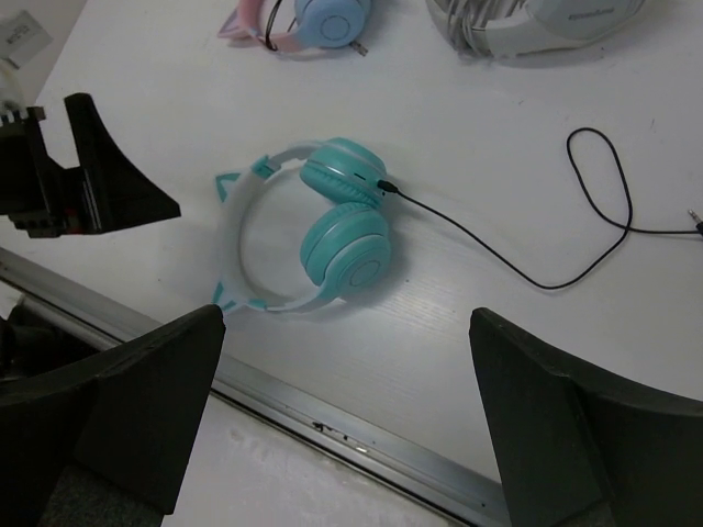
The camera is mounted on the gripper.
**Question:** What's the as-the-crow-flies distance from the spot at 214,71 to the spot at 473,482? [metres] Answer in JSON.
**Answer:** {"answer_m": 0.57}

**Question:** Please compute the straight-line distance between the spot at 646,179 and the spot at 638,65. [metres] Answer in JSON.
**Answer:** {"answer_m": 0.11}

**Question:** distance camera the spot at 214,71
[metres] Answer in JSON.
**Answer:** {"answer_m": 0.57}

